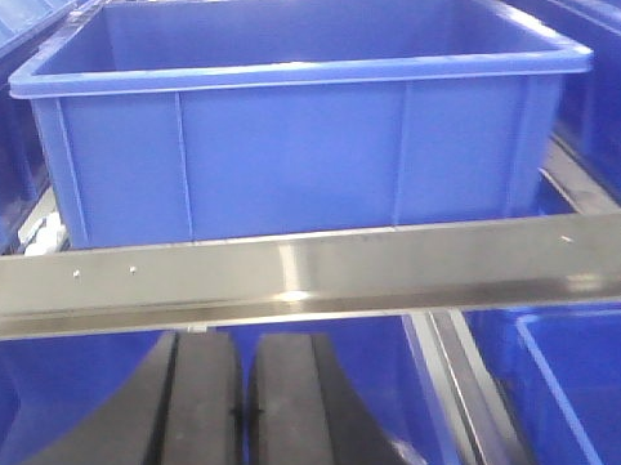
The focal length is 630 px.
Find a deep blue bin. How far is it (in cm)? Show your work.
Location: (271, 113)
Opposite edges: (40, 131), (559, 91)
Apparent size = √((559 - 40)² + (131 - 91)²) = 521 px
True size ≈ 43.2 cm
Distance from the camera = focal length × true size / apparent size = 630 × 43.2 / 521 = 52.2 cm
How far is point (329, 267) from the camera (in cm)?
57.7
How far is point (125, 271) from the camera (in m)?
0.588
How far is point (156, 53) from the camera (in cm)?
84.1
